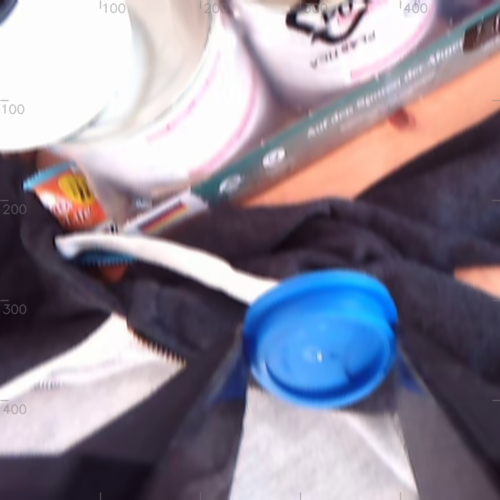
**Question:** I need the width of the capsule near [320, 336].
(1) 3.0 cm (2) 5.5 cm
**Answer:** 1

